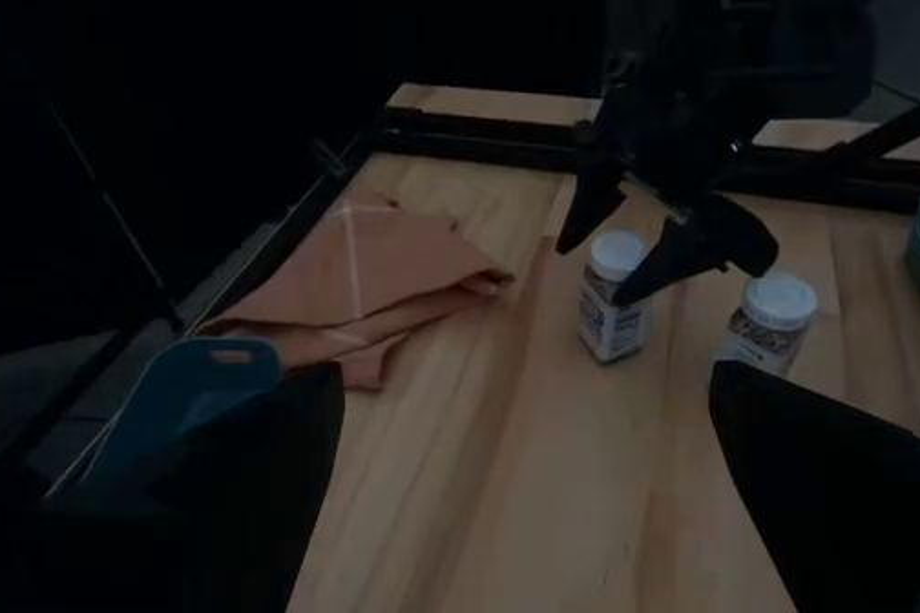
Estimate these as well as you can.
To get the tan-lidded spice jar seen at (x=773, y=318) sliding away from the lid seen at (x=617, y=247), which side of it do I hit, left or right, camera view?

Left

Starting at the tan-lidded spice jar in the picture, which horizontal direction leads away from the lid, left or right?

Right

